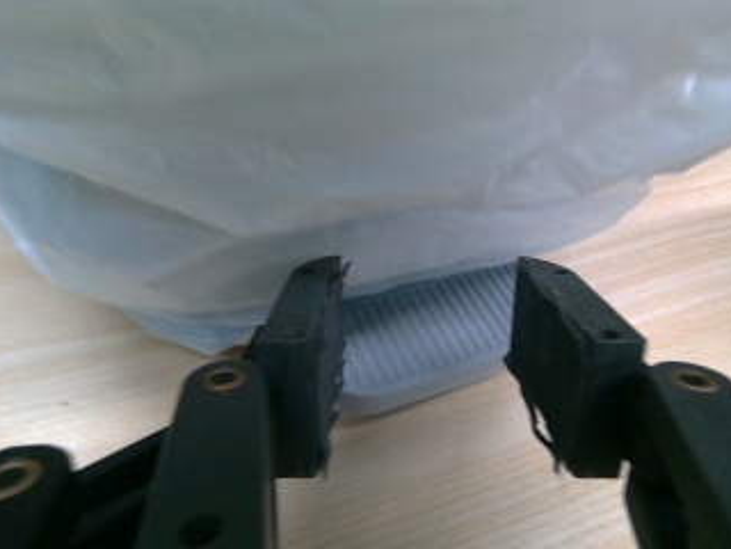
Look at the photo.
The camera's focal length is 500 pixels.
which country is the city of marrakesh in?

marrakesh is in morocco.

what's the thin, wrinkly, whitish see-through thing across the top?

it looks like a plastic bag or a sheet of plastic.

What distance separates the ribbed grey pedal at pixel (435, 332) from point (318, 447) in m?

0.083m

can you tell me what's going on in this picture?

two black gripper fingers are open over a light wood-grain surface, with a grey ribbed object partly covered by translucent whitish plastic.

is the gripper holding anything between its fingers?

no, it isn't gripping anything

